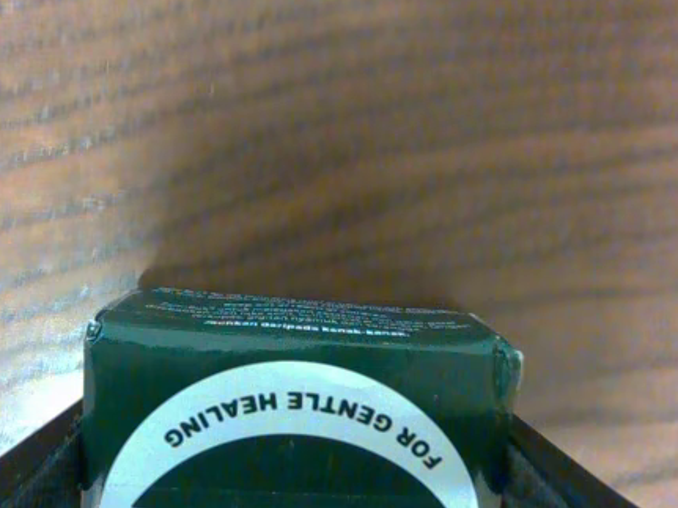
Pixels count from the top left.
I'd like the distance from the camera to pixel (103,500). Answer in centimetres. 6.8
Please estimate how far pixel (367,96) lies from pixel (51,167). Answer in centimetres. 5.9
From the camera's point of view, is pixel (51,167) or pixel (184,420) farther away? pixel (51,167)
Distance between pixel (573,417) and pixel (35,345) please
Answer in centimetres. 10.4
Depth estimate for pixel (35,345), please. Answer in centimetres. 9.2
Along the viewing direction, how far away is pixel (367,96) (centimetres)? 9.1
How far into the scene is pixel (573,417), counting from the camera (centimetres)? 10.2
